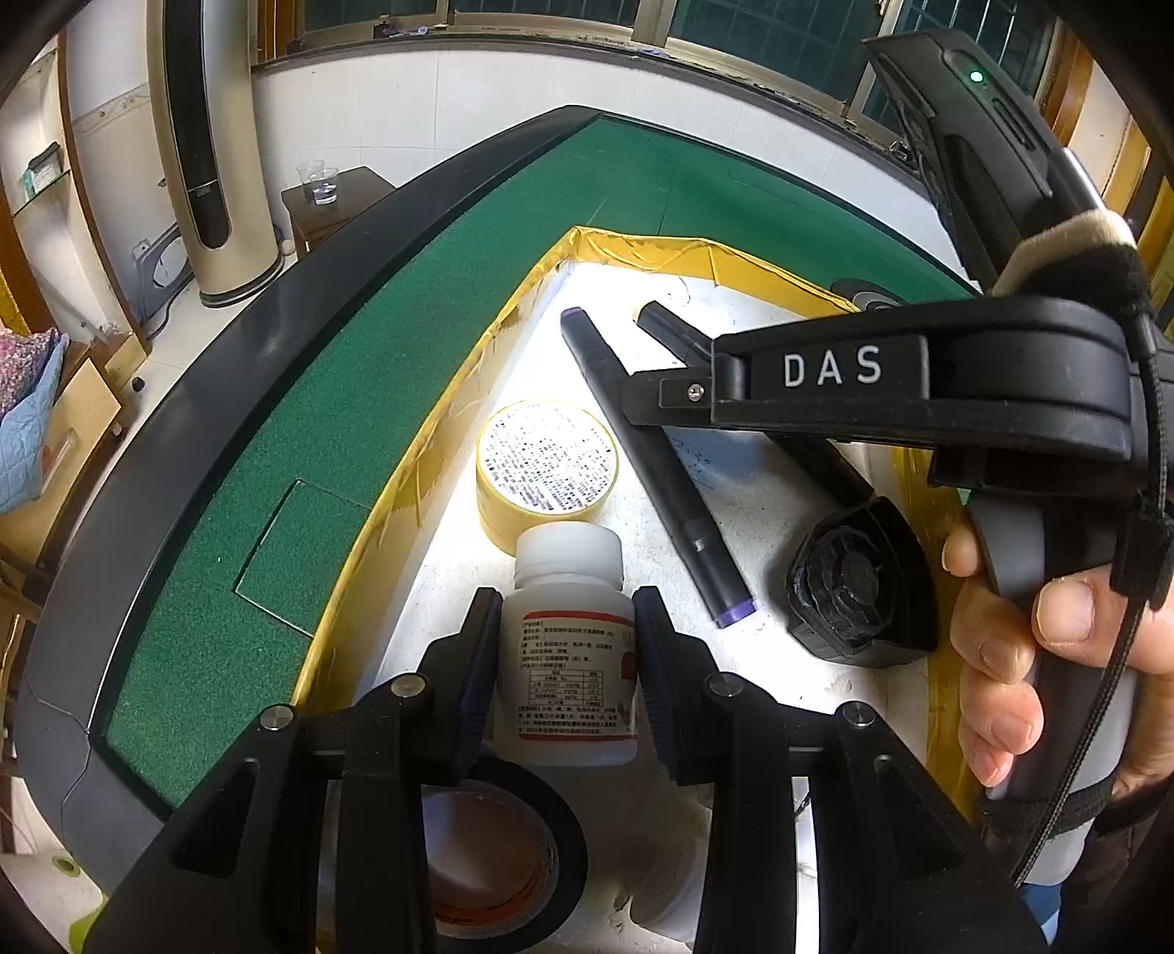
[request] Let me know the depth of the white pill bottle.
[reply] approximately 95 mm
[request] Let me know the depth of the yellow tape roll seen at column 547, row 463.
[reply] approximately 122 mm
[request] Let me know the depth of the black tape roll seen at column 514, row 867.
[reply] approximately 83 mm
[request] Measure the width of the white pill bottle from the image.
[reply] approximately 32 mm
